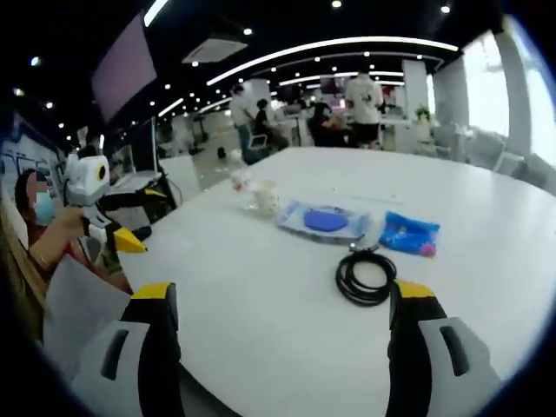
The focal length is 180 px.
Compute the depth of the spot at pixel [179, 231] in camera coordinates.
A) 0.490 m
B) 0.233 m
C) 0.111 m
A
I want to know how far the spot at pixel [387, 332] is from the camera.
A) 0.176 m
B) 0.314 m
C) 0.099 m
A
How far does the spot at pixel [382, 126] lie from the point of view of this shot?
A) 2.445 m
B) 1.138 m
A
